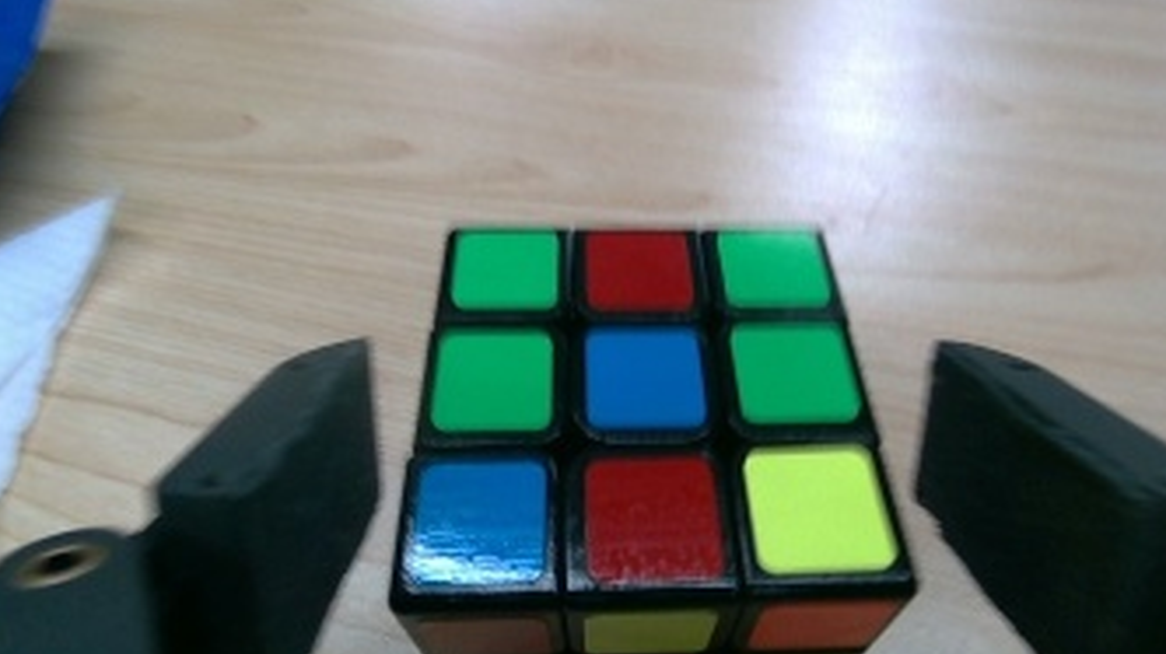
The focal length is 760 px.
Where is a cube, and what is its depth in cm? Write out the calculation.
Pixel: (653, 568)
Endpoints: (407, 477), (884, 477)
Size in the image = 884 − 407 = 477 px
Real size ≈ 4.7 cm
Depth = focal length × real size / size in the image = 760 × 4.7 / 477 = 7.5 cm
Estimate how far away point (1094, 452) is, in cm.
6.7
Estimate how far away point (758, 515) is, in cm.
7.2
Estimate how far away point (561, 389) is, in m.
0.081
